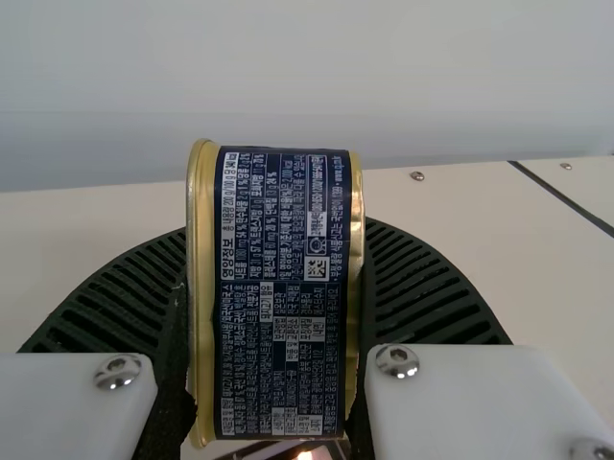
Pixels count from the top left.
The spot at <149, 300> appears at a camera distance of 89mm.
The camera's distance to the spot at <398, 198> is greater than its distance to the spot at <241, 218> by 241mm.
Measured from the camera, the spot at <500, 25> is 368mm away.
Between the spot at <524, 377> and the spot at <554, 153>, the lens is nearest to the spot at <524, 377>.
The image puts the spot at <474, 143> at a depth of 474mm.
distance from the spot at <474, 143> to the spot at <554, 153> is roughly 176mm
